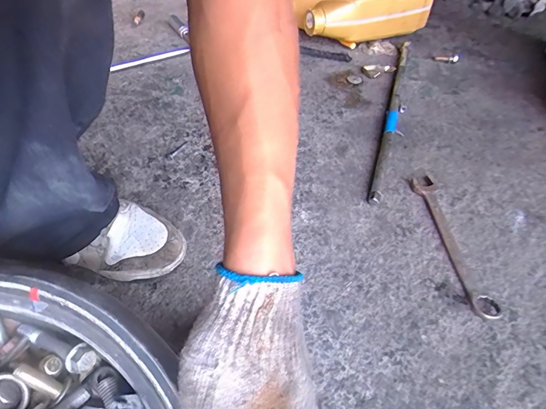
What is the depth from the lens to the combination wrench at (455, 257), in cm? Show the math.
Edge pixels: (416, 174), (492, 320)
True size parallel to the image plane ~ 21.6 cm
Size in the image = sqrt((492 - 416)**2 + (320 - 174)**2) = 165 px
Focal length ~ 360 px
Distance = focal length * true size / size in the image = 360 * 21.6 / 165 = 47.1 cm
